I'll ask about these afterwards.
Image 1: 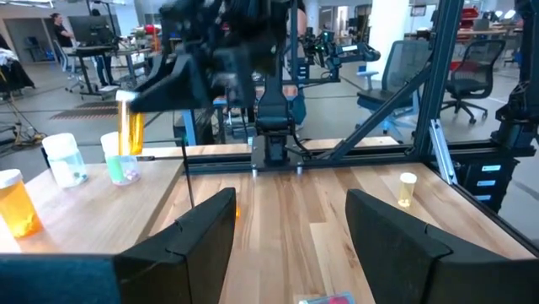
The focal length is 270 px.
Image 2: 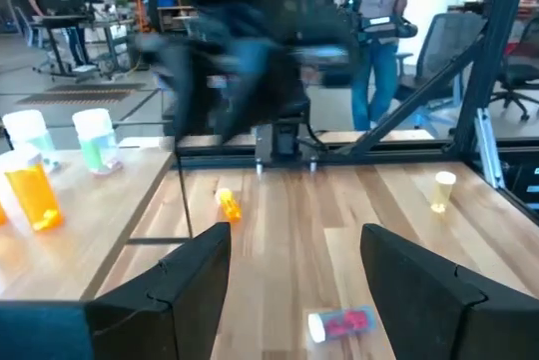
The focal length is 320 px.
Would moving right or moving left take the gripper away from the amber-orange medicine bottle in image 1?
right
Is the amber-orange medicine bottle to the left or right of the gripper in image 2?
left
